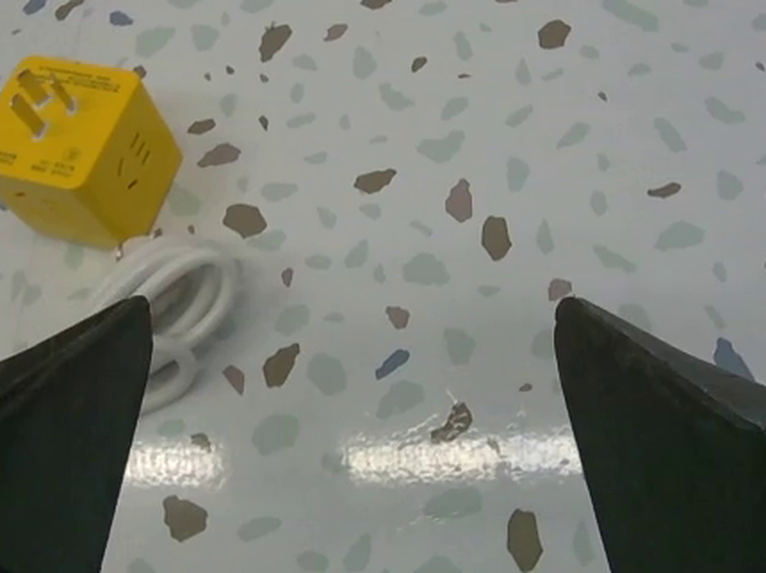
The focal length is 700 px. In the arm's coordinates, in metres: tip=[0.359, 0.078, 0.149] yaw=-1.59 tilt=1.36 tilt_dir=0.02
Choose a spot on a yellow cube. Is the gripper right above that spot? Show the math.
Yellow cube: at (77, 150)
Where the gripper would land: (409, 442)
Error right in the image ~ -0.122 m
Error up in the image ~ 0.102 m
Image right, in the arm's axes = (cos(yaw), sin(yaw)) = (cos(-1.59), sin(-1.59)) = (-0.019, -1.000)
Image up, in the arm's axes = (-sin(yaw), cos(yaw)) = (1.000, -0.019)
Move = error right * image right + error up * image up = -0.122 * (-0.019, -1.000) + 0.102 * (1.000, -0.019) = (0.104, 0.120) m
Goal = tip + move = (0.359, 0.078) + (0.104, 0.120) = (0.463, 0.198) m
Length of the move = sqrt(0.104**2 + 0.120**2) = 0.159 m
Lined up (within 0.02 m)? 0.159 >= 0.02, so no
